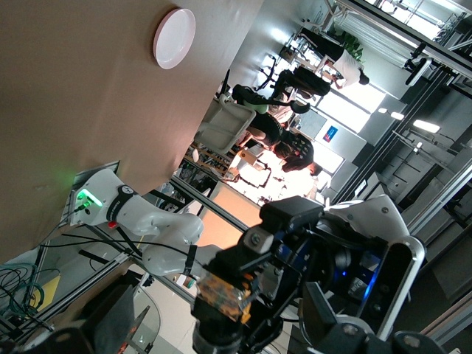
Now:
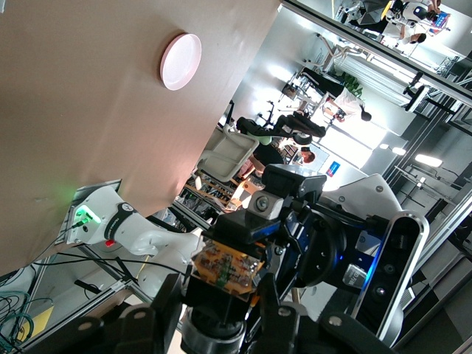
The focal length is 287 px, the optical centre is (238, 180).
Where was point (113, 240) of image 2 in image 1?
[115, 221]
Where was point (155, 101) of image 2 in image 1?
[149, 81]
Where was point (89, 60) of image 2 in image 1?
[79, 46]
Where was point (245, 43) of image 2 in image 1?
[241, 12]
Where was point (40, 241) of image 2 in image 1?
[45, 226]
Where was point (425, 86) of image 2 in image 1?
[427, 59]
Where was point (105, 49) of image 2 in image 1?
[95, 33]
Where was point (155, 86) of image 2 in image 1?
[148, 66]
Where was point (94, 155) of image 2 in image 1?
[90, 141]
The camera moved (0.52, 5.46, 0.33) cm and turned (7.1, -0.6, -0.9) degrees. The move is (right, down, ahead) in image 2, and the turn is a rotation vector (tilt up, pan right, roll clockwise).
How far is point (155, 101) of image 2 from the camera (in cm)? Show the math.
In image 1: (149, 81)
Lens distortion: small
With the camera's turn undone = (149, 81) rotated by (-7.1, 0.6, 0.9) degrees = (156, 118)
Disparity in y = 118 − 101 = 17 px
Pixels from centre = 118 − 180 = -62 px
Depth = (focal length × move down − pixels from centre × move ahead) / disparity = (287 × 5.46 − (-62) × 0.33) / 17 = (1567.02 − (-20.46)) / 17 = 1587.48 / 17 = 93.4 cm
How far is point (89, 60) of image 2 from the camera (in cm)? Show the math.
In image 1: (79, 46)
Lens distortion: small
With the camera's turn undone = (79, 46) rotated by (-7.1, 0.6, 0.9) degrees = (92, 85)
Disparity in y = 85 − 60 = 25 px
Pixels from centre = 85 − 180 = -95 px
Depth = (focal length × move down − pixels from centre × move ahead) / disparity = (287 × 5.46 − (-95) × 0.33) / 25 = (1567.02 − (-31.35)) / 25 = 1598.37 / 25 = 63.9 cm
